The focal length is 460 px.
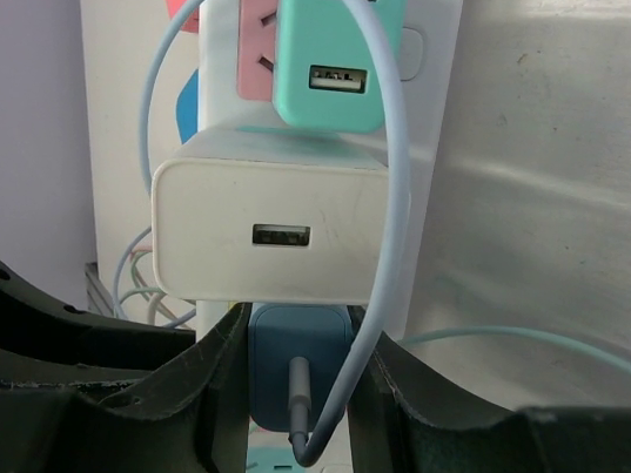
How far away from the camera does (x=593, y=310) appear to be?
13.7 centimetres

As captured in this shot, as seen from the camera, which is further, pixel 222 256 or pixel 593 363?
pixel 593 363

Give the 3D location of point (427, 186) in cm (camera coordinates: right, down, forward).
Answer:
(4.1, -1.8, 17.1)

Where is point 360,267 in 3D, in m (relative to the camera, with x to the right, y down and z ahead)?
(0.010, 0.007, 0.109)

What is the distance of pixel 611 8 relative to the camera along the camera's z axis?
127 millimetres

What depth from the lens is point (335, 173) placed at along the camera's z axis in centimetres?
10.1

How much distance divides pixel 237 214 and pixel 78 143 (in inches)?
23.16

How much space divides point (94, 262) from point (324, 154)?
63.6cm

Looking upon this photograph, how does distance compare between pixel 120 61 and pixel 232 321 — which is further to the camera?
pixel 120 61

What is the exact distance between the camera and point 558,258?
144mm

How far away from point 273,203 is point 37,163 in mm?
593

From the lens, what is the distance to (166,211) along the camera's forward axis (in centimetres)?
10.0

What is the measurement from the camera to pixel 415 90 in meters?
0.16

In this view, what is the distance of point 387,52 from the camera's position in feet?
0.30

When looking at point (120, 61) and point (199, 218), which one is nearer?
point (199, 218)

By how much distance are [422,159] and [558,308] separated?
0.07 m

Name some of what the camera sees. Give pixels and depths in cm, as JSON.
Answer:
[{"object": "blue plug", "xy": [272, 358], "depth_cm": 9.6}, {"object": "white plug cube", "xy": [272, 229], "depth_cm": 10.4}, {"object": "teal plug", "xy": [335, 41], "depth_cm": 10.3}]

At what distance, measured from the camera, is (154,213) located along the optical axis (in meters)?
0.10
